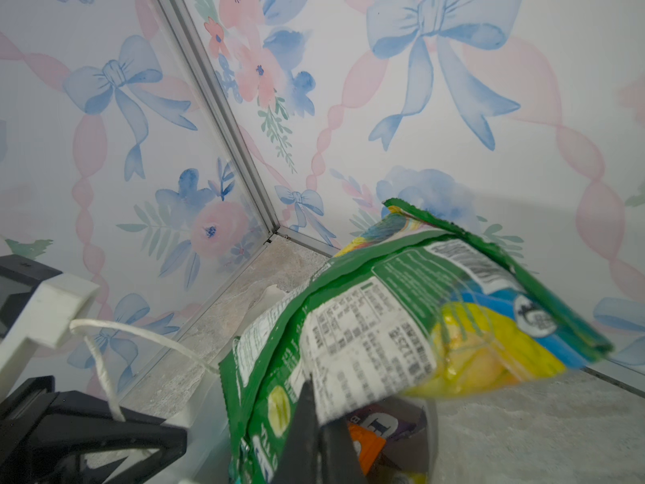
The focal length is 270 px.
- Length of the straight line joining point (38,111) and point (532,284)? Report lengths in inches. Tell me briefly.
- Approximately 21.7 inches.
- Need to know the nearer one: point (208,316) or the green pouch at (372,335). Answer in a sentence.
- The closer one is the green pouch at (372,335).
- I'd like the distance from the camera to point (374,361). Report lengths in inches. Answer in a sentence.
- It's about 3.4 inches away.
- ok so point (117,128) and point (163,159), which one is further away from the camera in this shot
Answer in a sentence.
- Point (163,159) is more distant.
- How far from the camera would you say point (38,111) is? Report lengths in inches. Tell me briefly.
- Around 14.1 inches.
- Tell me the distance from the viewpoint to point (104,228). Report lengths in inches. Tell me briefly.
- Close to 17.8 inches.
- How far does point (532,284) lie from the point of view of this shot? Report lengths in inches. Tell me briefly.
- 3.6 inches.
- In three-dimensional space, how far apart are the green pouch at (372,335) and point (104,228)? Report lengths in inches. Tell me briefly.
- 20.7 inches or so.
